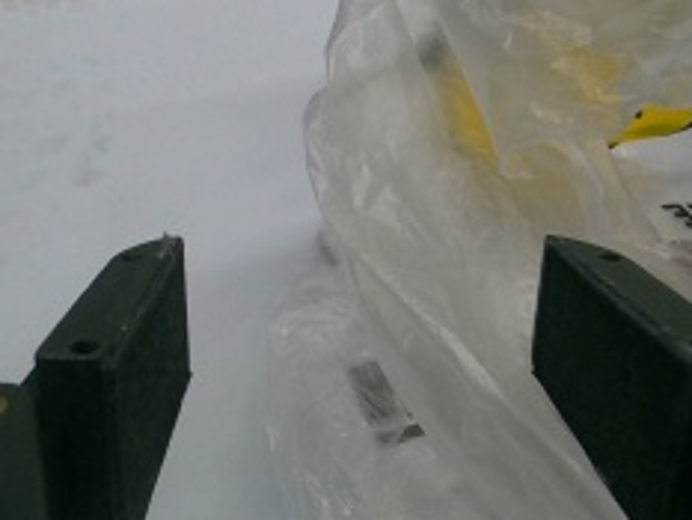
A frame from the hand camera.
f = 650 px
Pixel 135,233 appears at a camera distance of 23.8 cm.
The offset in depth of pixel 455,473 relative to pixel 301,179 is -9.0 cm.
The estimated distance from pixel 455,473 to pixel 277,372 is 5.9 cm.
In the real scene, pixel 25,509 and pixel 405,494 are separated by 13.8 cm, point to point.
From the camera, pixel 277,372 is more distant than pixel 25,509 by 14.8 cm.
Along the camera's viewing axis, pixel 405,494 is 17.4 cm out.
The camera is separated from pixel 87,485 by 6.8 cm.
